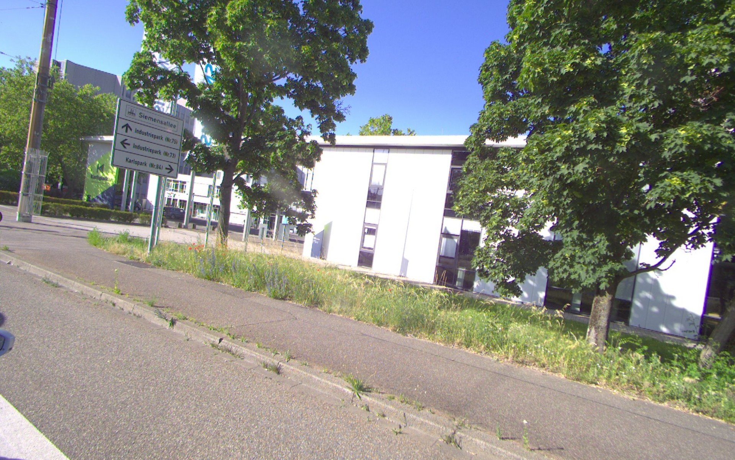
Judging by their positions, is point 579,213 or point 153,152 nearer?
point 579,213

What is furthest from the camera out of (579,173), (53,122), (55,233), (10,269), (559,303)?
(53,122)

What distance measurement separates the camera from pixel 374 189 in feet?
97.8

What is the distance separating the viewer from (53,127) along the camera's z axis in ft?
164

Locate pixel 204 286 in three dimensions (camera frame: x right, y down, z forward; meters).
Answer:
(-3.58, 0.96, 8.20)

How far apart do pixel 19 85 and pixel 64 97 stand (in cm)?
394

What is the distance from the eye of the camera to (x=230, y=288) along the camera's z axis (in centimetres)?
833

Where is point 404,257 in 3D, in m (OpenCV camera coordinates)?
(2.17, 1.02, 23.26)

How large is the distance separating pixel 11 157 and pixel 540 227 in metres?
56.6

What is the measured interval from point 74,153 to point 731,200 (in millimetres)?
70665

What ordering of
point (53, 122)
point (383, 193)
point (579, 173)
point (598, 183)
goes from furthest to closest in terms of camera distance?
1. point (53, 122)
2. point (383, 193)
3. point (598, 183)
4. point (579, 173)

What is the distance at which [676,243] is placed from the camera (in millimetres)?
7514

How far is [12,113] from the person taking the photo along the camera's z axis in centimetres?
4309

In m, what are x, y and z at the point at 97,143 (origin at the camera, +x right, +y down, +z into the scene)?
(-32.80, -11.18, 45.53)

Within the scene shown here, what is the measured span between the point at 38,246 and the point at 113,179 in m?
40.1

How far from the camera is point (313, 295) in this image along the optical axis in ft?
25.7

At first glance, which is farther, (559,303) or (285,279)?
(559,303)

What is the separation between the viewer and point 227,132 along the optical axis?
13.9m

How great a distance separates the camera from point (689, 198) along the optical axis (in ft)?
14.9

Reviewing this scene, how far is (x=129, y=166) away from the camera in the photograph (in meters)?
10.6

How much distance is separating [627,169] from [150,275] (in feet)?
33.2

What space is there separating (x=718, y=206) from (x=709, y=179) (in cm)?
80

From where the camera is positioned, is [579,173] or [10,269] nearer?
[579,173]
